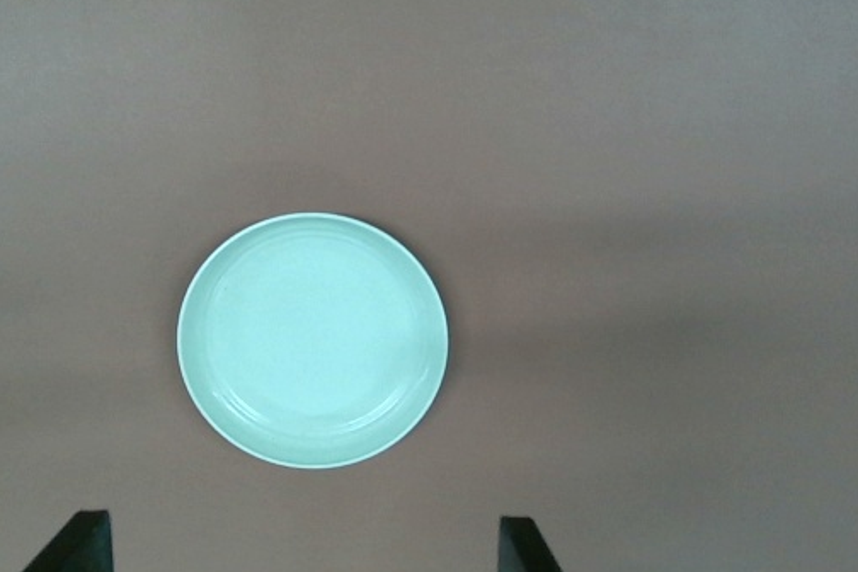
aim check on the round pale mint-green plate at [314, 334], tolerance 4 centimeters
A) Yes
B) No
A) Yes
